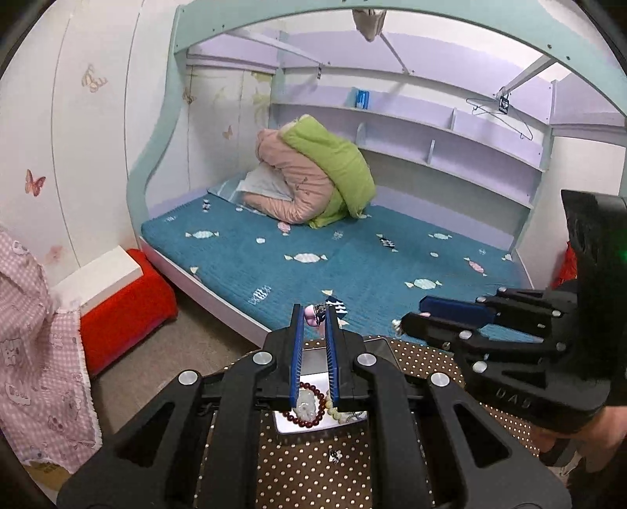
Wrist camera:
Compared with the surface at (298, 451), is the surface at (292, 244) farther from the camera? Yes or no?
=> Yes
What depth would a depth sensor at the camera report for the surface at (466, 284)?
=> 944 mm
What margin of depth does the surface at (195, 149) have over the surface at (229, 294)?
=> 424 mm
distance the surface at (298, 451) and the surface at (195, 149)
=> 1480 mm
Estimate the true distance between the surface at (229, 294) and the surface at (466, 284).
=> 1006 mm
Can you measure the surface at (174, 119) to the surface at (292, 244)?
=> 944 mm
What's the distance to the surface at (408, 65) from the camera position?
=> 1054 mm
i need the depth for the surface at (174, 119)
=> 988 mm
